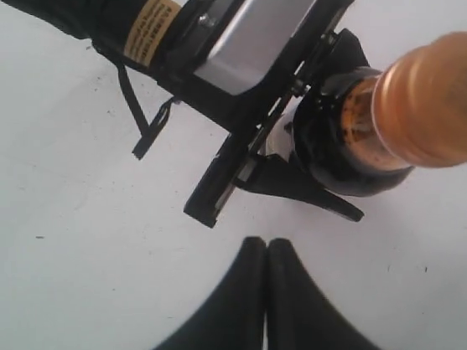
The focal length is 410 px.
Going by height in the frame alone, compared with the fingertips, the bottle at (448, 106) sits higher.
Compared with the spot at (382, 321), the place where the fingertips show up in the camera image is higher.
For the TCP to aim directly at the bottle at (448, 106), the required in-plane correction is 0.05m right and 0.04m up.
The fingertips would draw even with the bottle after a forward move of 0.02m.
